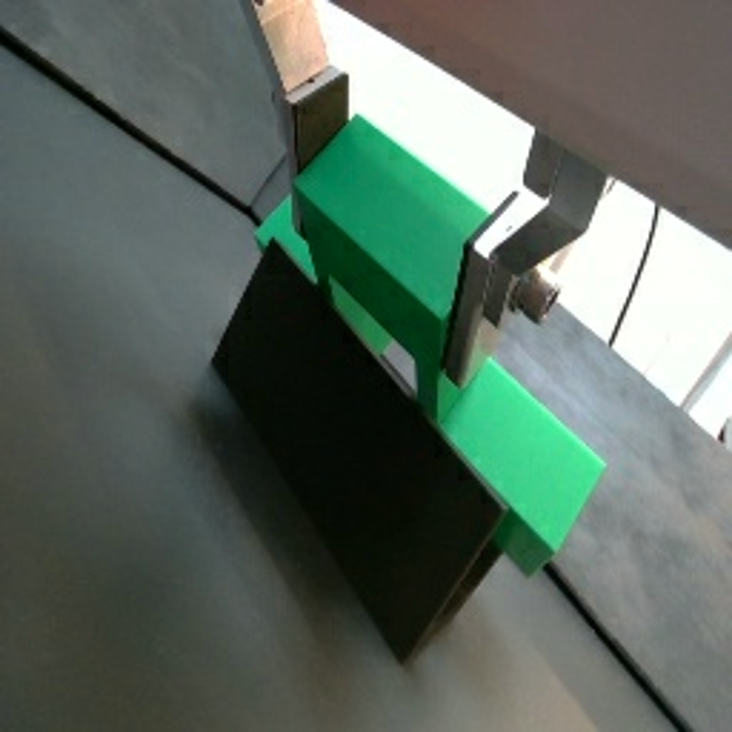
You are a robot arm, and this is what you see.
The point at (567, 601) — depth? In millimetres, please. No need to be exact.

317 mm

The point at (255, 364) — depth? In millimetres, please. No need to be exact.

180 mm

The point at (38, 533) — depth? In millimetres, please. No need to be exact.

87 mm

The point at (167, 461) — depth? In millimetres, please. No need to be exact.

128 mm

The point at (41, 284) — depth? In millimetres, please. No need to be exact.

145 mm

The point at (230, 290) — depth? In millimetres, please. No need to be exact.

282 mm

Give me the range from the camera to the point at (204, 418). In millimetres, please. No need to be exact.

158 mm

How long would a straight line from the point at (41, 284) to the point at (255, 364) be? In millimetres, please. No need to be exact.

74 mm

